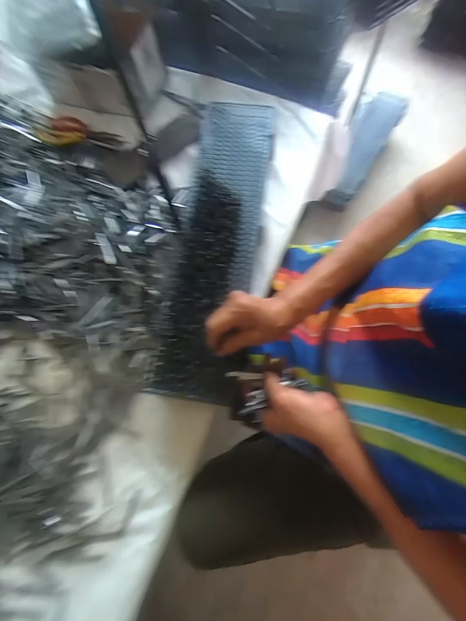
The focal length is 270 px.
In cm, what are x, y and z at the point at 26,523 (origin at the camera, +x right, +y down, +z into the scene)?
(-30.7, 31.7, 40.8)

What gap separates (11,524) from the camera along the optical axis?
408mm

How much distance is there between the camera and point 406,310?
0.21 metres

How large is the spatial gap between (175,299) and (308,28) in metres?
0.67

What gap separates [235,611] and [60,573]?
648mm

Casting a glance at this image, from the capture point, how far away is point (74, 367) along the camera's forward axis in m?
0.49

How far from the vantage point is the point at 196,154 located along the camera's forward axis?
62.7 cm

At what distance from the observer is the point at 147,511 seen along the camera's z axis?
0.41 meters

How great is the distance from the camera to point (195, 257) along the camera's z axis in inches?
17.79

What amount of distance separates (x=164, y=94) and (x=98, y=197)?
1.126 ft

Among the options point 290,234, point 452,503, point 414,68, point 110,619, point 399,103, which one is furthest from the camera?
point 414,68

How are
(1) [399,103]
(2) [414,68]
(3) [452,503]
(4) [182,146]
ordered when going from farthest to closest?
(2) [414,68] > (1) [399,103] > (4) [182,146] > (3) [452,503]

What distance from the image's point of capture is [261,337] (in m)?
0.34

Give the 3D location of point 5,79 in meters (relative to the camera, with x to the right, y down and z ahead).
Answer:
(-0.623, -0.633, 0.750)

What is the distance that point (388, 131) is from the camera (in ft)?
4.11

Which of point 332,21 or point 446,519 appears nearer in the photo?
point 446,519

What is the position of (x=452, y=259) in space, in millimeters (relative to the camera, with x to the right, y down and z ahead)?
(160, -37, 200)

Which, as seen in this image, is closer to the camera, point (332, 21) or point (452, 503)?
point (452, 503)

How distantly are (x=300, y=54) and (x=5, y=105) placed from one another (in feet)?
2.53

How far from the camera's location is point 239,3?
1.904 ft

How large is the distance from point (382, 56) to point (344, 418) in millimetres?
2009

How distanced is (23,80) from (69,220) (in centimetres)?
55.1
